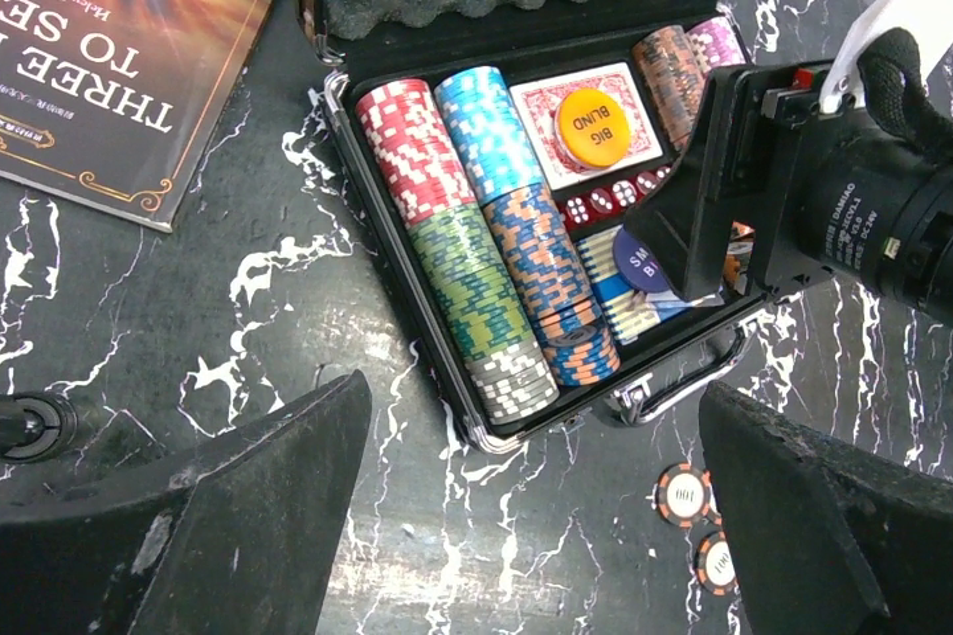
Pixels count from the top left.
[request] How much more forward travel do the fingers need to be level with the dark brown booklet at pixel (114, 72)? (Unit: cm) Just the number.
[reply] 17
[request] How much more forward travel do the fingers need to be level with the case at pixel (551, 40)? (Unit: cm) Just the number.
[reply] 26
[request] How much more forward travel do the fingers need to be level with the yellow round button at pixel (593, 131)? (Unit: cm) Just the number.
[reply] 22
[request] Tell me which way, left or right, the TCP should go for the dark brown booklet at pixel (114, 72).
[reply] left
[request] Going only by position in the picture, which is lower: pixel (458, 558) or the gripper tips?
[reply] pixel (458, 558)
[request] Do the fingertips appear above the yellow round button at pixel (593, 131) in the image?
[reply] no
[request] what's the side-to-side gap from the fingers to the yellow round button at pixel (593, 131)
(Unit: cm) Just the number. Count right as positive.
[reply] 3
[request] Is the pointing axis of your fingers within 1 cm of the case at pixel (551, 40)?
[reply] no
